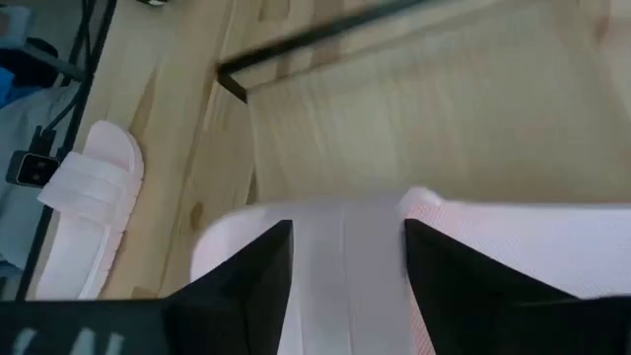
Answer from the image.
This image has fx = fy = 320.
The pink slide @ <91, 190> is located 39.3 cm from the end effector's fingertips.
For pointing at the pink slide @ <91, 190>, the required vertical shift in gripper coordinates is down.
